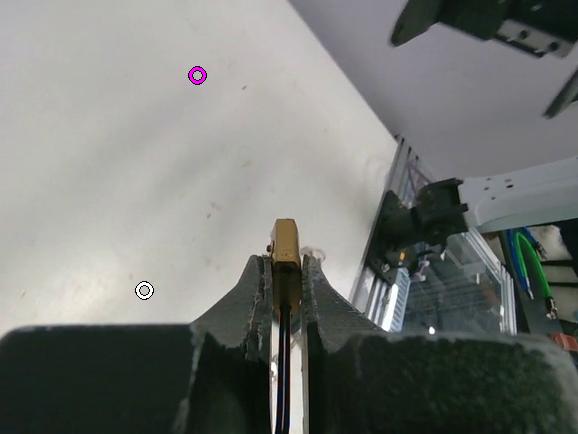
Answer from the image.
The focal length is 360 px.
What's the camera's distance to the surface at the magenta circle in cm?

46.1 cm

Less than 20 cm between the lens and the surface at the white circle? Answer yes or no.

no

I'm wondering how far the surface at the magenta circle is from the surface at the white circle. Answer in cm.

28.8 cm

